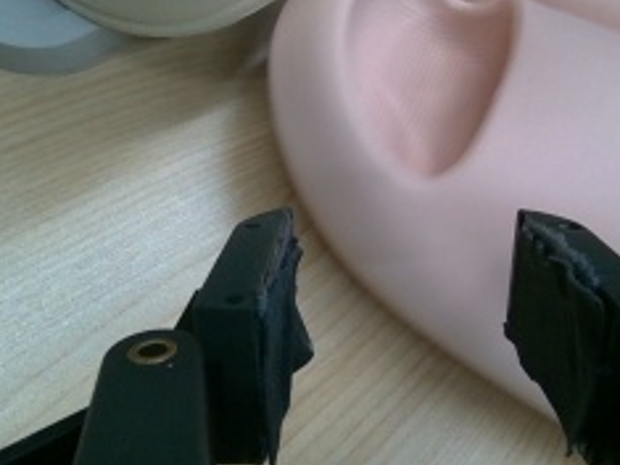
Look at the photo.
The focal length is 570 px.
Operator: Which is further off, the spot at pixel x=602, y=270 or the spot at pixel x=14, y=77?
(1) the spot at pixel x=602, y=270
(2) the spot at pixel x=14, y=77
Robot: (2) the spot at pixel x=14, y=77
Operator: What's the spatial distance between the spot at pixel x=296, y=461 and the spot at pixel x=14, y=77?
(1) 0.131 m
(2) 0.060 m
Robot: (1) 0.131 m
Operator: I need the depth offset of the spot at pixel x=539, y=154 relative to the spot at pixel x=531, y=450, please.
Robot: -0.027 m.
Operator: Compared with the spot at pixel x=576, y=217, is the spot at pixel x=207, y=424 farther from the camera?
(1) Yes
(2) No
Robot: (2) No
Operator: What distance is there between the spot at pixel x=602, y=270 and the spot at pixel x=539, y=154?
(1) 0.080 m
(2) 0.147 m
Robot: (1) 0.080 m
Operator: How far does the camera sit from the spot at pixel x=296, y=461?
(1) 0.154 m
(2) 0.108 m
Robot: (1) 0.154 m
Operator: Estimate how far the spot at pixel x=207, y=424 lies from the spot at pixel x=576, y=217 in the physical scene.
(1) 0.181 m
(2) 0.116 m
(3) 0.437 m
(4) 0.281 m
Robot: (2) 0.116 m
